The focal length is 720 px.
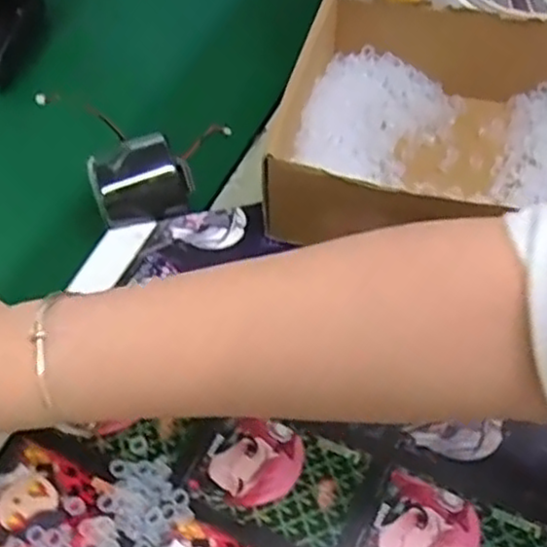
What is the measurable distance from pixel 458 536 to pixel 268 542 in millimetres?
91

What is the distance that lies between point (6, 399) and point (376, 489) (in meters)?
0.182

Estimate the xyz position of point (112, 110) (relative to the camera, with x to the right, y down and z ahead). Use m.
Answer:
(-0.153, -0.155, 0.688)

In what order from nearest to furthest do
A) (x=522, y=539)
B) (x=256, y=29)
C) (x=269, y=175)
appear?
(x=522, y=539) → (x=269, y=175) → (x=256, y=29)

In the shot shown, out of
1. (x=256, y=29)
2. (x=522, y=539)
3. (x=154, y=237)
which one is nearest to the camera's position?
(x=522, y=539)

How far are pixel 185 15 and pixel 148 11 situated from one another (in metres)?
0.036

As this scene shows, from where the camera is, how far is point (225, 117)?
68.9cm

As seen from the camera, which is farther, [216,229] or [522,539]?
[216,229]

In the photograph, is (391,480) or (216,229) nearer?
(391,480)

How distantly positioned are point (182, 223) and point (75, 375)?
0.636 ft

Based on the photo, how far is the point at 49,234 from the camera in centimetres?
69.4

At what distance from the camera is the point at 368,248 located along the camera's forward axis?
275mm

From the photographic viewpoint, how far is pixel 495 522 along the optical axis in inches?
13.65

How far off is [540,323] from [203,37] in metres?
0.499

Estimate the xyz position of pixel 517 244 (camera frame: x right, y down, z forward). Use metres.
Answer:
(0.087, -0.010, 0.257)

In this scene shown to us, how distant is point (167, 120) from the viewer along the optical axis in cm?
69.3

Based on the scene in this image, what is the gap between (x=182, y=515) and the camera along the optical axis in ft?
1.167

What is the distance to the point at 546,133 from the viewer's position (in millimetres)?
470

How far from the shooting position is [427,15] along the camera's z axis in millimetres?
478

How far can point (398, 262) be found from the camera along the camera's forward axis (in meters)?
0.266

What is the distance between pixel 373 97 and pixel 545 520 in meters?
0.289

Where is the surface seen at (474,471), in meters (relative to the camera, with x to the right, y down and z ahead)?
(0.102, 0.100, 0.364)

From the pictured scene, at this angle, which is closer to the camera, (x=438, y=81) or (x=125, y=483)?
(x=125, y=483)
